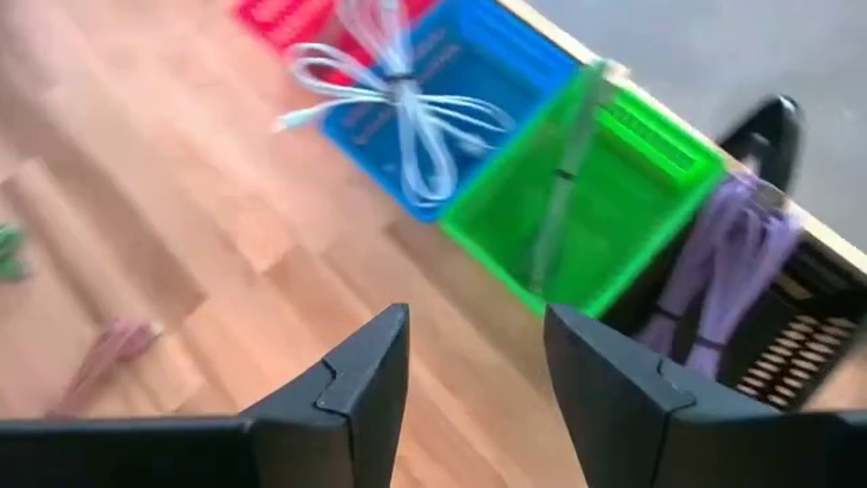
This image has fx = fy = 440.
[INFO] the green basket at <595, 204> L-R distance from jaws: right 10.4cm
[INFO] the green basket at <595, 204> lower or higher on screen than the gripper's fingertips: higher
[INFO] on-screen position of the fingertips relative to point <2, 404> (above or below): above
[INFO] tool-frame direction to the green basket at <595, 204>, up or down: down
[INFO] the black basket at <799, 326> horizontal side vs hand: right
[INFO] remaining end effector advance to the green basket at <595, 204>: 22.6cm
